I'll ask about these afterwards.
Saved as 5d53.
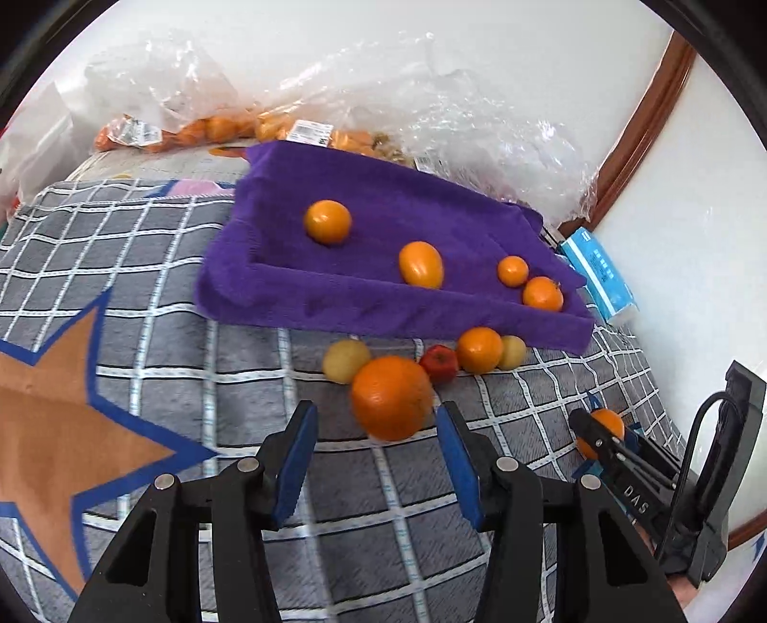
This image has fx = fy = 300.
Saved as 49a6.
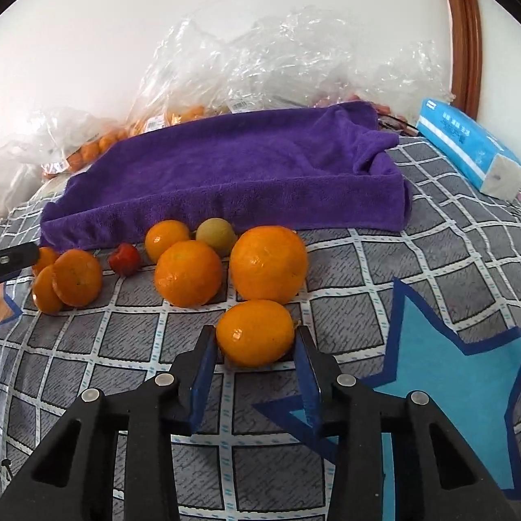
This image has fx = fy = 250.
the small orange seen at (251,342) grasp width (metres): 0.035
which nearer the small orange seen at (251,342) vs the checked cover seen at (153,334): small orange
